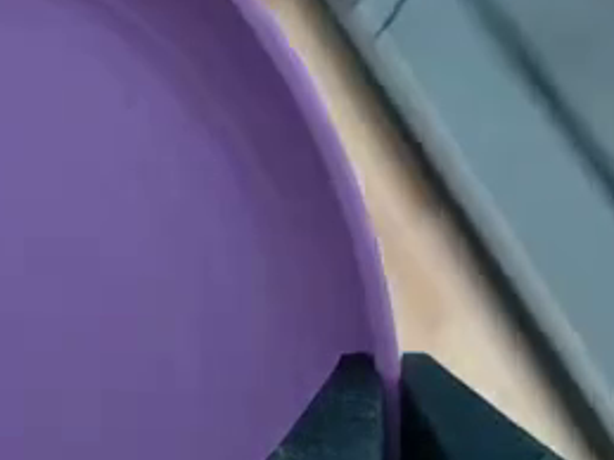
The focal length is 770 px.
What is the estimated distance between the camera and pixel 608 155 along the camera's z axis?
1857 millimetres

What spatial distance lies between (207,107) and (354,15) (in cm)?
55.3

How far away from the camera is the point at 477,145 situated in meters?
1.775

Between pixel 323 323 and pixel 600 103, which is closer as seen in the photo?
pixel 323 323

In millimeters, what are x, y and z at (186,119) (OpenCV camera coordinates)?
(-19, -18, 124)

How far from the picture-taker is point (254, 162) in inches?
4.76

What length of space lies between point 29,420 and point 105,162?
4.8 centimetres

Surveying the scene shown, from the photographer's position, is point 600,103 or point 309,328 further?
point 600,103

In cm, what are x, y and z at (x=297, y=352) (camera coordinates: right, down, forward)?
(-0.1, 1.9, 12.0)

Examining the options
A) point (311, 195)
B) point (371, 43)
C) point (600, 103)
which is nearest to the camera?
point (311, 195)

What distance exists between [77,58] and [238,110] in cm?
2.9

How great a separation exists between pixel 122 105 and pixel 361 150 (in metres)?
0.482

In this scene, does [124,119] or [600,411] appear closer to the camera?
[124,119]

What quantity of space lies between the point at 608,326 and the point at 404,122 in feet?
3.915

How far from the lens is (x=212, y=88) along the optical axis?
121 mm

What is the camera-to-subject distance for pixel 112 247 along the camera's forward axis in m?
0.130

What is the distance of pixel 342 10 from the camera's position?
2.127 ft

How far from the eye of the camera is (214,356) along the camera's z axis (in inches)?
4.99

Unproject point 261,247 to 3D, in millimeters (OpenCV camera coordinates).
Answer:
(-7, 3, 122)

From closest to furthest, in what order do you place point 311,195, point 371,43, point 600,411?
point 311,195 → point 600,411 → point 371,43

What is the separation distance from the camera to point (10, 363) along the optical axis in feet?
0.447

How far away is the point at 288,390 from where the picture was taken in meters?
0.122

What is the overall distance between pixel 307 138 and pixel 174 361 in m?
0.045
